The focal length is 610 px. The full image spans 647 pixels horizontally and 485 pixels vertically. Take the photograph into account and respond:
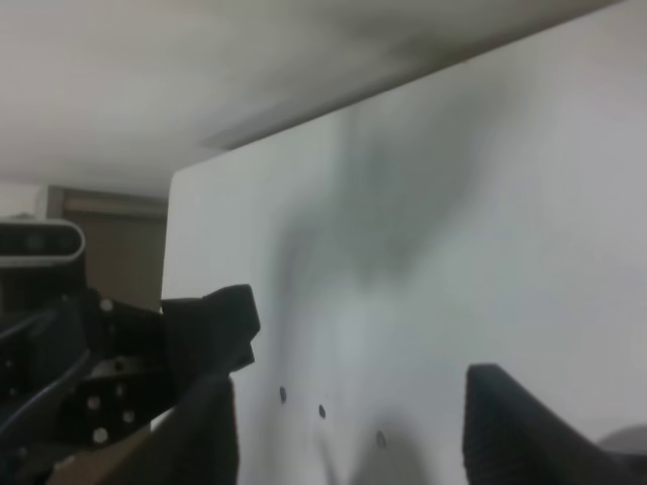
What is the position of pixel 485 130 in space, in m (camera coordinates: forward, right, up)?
(0.304, 0.082, 0.058)

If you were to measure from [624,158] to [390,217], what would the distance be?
0.509 ft

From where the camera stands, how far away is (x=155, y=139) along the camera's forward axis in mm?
638

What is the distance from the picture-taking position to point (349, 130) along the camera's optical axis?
42.6 cm

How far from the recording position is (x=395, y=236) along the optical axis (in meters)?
0.36

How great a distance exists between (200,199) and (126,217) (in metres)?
0.38

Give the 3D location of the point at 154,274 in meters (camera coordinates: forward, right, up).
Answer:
(1.051, -0.287, -0.048)

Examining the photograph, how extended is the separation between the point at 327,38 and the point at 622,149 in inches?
7.93

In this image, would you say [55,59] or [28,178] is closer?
[55,59]

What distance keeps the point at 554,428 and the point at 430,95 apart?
11.07 inches

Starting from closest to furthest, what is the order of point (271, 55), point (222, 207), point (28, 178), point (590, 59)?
1. point (590, 59)
2. point (271, 55)
3. point (222, 207)
4. point (28, 178)

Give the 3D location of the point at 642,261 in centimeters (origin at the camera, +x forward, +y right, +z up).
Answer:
(22.4, 11.7, -0.5)

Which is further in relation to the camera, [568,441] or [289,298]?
[289,298]

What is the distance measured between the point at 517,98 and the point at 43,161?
0.66 metres

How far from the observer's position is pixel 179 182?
2.700 feet

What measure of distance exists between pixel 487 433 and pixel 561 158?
18.7 centimetres

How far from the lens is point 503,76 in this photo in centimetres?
29.6

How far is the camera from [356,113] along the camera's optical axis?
420 mm

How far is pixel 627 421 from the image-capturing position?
224 millimetres

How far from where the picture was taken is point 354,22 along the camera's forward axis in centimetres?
35.0

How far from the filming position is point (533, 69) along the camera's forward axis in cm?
28.0

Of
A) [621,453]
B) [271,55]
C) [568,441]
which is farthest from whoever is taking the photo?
[271,55]

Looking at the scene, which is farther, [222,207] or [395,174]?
[222,207]
